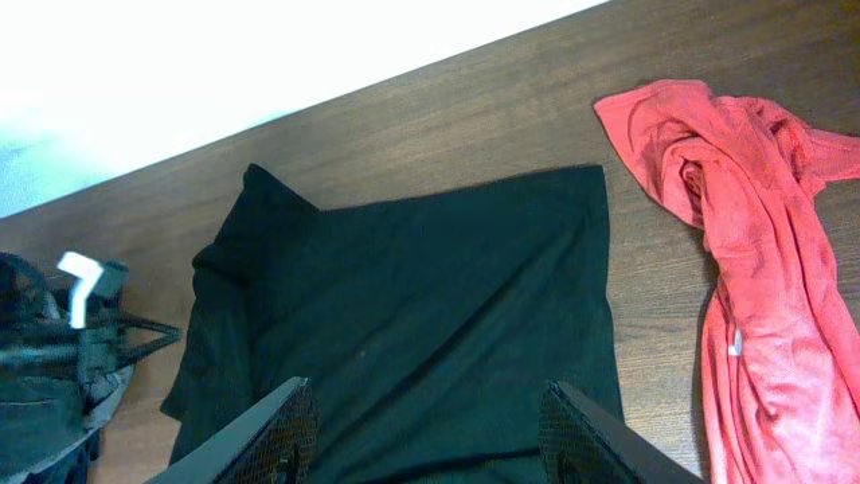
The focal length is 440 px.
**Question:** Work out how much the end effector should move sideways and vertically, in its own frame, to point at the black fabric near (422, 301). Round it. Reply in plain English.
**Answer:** To center the black fabric near (422, 301) on the tool axis, the gripper moves 1 cm to the left and 21 cm down.

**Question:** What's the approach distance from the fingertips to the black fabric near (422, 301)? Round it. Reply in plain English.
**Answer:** The remaining forward travel before the fingers are even with the black fabric near (422, 301) is 37 cm.

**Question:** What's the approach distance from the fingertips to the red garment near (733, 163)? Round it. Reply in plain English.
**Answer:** The remaining forward travel before the fingers are even with the red garment near (733, 163) is 34 cm.

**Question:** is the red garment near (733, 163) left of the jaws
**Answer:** Nope

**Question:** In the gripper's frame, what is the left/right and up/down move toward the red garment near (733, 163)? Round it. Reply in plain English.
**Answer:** Aligning the claw with the red garment near (733, 163) in the end effector's frame takes 29 cm to the right and 3 cm down.

